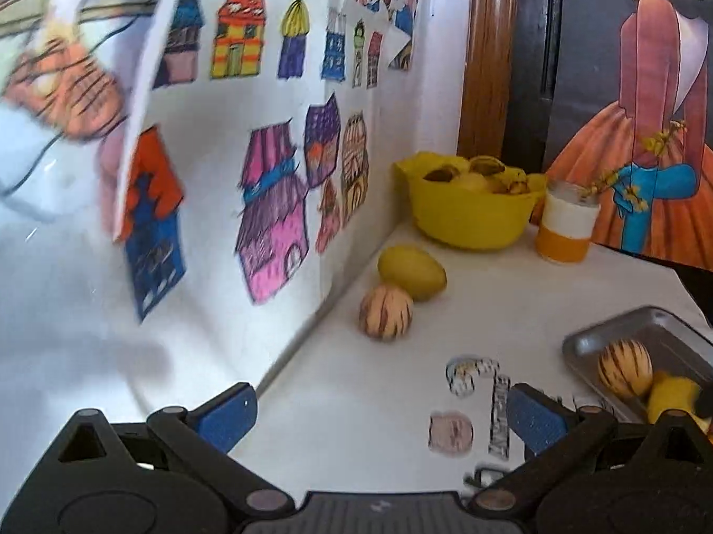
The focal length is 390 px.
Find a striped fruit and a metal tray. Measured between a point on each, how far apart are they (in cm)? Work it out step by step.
Striped fruit: at (387, 317), depth ≈ 33.4 cm
Metal tray: at (658, 327), depth ≈ 38.8 cm
Difference in the image plane ≈ 33.3 cm
Depth difference = 38.8 - 33.4 = 5.4 cm
Straight-line distance = sqrt(difference in the image plane^2 + depth difference^2) = sqrt(33.3^2 + 5.4^2) = 33.7 cm
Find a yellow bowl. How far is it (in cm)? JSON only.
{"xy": [468, 216], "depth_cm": 47.9}
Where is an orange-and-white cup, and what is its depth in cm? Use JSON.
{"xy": [566, 227], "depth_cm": 49.5}
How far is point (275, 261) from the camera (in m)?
0.26
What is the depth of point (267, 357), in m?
0.26
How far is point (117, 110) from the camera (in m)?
0.11
